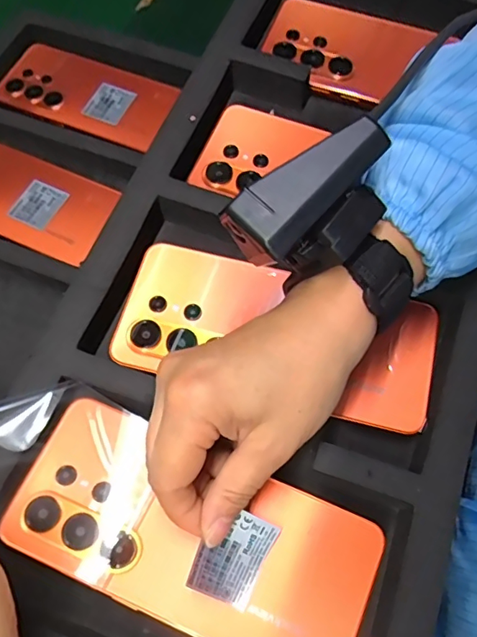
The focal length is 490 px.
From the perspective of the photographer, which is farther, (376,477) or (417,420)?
(417,420)

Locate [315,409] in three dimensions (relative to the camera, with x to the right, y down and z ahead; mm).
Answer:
(32, 38, 198)

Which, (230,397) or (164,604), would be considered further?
(164,604)

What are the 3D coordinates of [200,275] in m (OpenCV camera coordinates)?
(-0.021, -0.023, 0.287)

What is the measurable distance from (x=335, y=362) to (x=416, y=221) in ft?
0.236

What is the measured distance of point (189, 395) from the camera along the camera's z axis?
0.186 metres

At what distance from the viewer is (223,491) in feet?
0.671

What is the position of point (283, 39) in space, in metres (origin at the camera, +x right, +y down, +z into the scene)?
(0.033, -0.192, 0.366)

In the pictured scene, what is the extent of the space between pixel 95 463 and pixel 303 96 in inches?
10.37

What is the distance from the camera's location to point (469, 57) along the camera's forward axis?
8.90 inches

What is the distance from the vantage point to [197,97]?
0.327 m

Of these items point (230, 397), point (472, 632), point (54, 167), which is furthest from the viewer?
point (54, 167)

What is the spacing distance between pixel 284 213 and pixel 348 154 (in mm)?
35

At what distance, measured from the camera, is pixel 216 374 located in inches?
7.52

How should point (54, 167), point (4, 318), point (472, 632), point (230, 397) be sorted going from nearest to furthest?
point (230, 397) → point (472, 632) → point (4, 318) → point (54, 167)

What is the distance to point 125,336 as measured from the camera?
269 mm

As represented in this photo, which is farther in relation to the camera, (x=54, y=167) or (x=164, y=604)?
(x=54, y=167)

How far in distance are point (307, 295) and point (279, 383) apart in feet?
0.147

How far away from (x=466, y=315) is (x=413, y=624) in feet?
0.501

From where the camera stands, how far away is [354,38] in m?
0.384

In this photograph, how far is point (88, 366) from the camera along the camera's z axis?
0.251 meters

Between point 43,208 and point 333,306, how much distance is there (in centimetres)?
30.3

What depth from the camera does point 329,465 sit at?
0.226 meters
